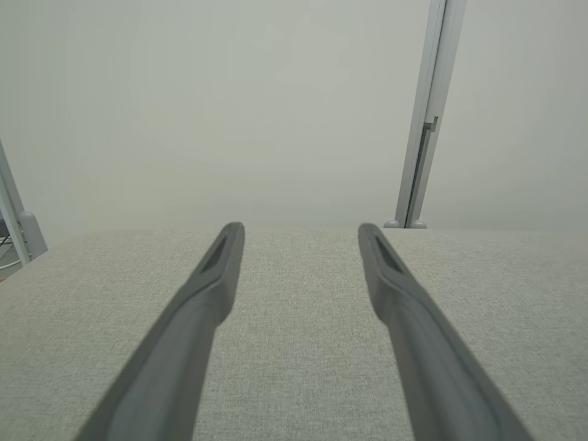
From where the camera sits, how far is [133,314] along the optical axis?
299 millimetres

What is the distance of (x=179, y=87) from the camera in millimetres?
655

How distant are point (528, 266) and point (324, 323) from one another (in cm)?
28.3

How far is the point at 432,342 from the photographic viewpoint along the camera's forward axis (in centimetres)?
6.2

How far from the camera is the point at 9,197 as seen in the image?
0.818 m

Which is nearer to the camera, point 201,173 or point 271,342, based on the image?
point 271,342

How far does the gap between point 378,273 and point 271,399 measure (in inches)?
7.32

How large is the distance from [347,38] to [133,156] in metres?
0.557

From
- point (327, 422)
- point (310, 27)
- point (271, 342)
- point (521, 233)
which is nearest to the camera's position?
point (327, 422)

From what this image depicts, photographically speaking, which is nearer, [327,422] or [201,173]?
[327,422]

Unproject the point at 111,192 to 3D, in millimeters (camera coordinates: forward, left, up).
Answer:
(777, 461, 72)

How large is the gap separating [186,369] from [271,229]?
0.405 metres

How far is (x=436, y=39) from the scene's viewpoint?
58.7 cm

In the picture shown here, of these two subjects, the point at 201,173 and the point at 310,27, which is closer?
the point at 310,27

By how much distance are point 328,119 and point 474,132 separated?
1.119 feet

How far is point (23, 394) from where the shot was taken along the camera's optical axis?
22.6cm

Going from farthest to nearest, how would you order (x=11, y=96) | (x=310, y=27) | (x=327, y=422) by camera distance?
1. (x=11, y=96)
2. (x=310, y=27)
3. (x=327, y=422)

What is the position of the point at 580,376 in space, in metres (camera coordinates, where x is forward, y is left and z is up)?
(0.224, -0.230, -0.127)

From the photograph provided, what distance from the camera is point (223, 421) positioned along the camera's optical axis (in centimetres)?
20.7

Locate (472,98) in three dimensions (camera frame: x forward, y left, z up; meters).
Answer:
(0.632, -0.394, 0.270)

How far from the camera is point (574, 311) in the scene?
288 mm

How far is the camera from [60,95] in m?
0.675

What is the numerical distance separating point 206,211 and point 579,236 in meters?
0.768
